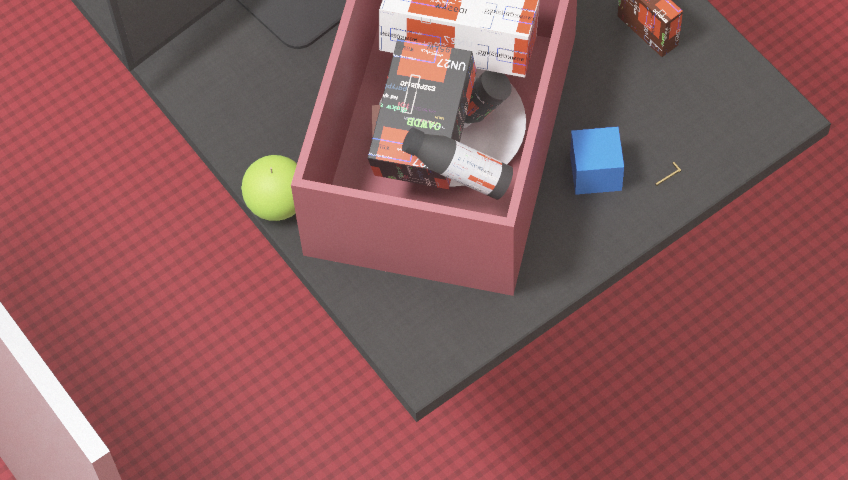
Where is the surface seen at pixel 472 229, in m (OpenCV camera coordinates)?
(0.055, -0.012, 2.392)

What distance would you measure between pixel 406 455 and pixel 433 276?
938 millimetres

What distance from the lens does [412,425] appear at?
3.43m

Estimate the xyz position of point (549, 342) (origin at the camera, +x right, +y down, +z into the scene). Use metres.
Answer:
(0.208, 0.170, 3.492)

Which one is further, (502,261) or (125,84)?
(125,84)

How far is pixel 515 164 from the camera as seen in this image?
259.7cm

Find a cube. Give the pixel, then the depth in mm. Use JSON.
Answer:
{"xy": [596, 160], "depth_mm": 2533}

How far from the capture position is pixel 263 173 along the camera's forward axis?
252.2cm

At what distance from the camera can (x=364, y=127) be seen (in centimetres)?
263.0

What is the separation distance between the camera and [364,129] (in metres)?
2.63

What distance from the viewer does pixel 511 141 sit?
8.517 feet

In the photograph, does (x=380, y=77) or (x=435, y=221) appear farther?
(x=380, y=77)

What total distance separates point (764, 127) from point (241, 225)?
125.1 centimetres

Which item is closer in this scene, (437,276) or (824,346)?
(437,276)

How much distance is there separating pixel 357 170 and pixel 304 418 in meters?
0.93

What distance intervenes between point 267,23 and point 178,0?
17.4 cm

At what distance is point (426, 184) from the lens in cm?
248.9

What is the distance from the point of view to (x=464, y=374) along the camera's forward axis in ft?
8.09
